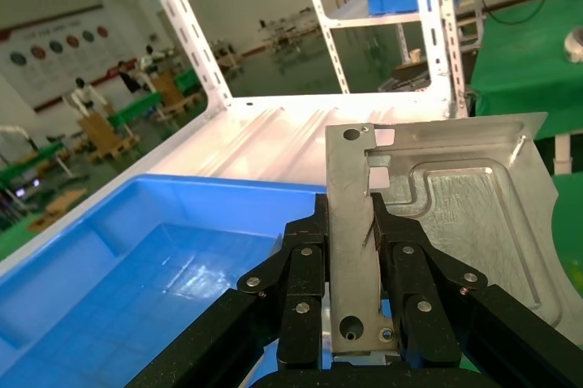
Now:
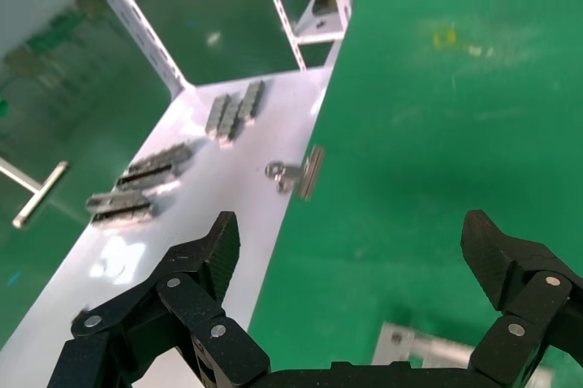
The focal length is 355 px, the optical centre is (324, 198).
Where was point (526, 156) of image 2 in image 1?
out of view
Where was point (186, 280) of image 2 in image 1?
on the gripper
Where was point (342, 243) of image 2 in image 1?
out of view
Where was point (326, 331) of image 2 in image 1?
out of view
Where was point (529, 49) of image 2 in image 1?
out of view
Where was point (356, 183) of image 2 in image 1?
out of view
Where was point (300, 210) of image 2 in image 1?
out of view
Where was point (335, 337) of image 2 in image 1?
out of view
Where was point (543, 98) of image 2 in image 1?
out of view
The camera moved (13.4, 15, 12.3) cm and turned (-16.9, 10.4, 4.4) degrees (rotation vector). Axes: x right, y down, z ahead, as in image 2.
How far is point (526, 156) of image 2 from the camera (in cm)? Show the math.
Match in image 1: out of view, so can't triangulate
Depth by eye ~ 33.1 cm
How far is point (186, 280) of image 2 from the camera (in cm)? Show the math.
Match in image 1: it moves with the camera, so can't triangulate
Depth by eye ~ 10.7 cm
